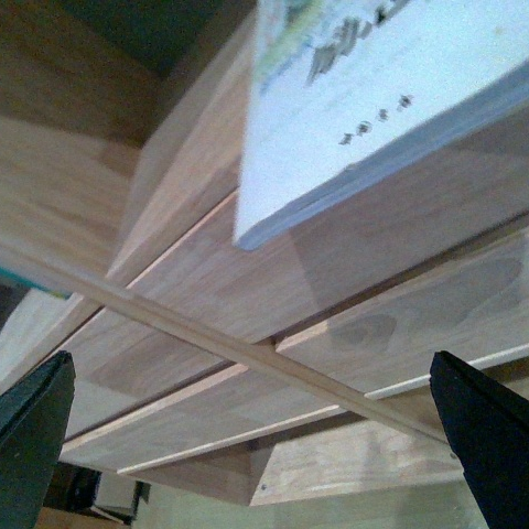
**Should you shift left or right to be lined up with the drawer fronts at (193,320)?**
left

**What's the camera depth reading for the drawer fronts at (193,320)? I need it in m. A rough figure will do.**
0.37

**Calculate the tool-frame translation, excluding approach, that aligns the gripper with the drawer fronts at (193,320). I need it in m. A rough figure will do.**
left 0.03, down 0.16

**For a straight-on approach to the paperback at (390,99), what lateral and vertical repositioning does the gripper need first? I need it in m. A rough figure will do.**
right 0.05, up 0.05

